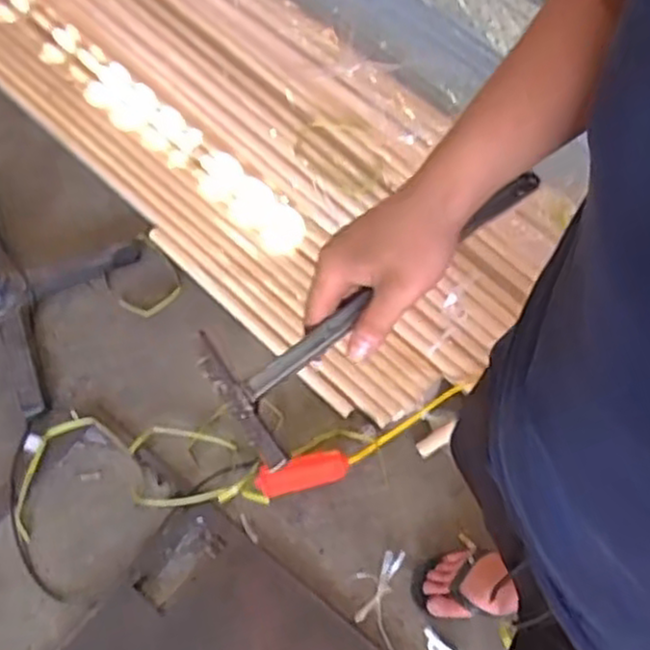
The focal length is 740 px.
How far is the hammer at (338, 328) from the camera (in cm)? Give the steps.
Opposite edges: (201, 351), (539, 186)
Real span parallel to the image plane ≈ 27.0 cm
Apparent span = √((539 − 201)² + (351 − 186)²) = 376 px
Distance from the camera = focal length × real span / apparent span = 740 × 27.0 / 376 = 53.1 cm
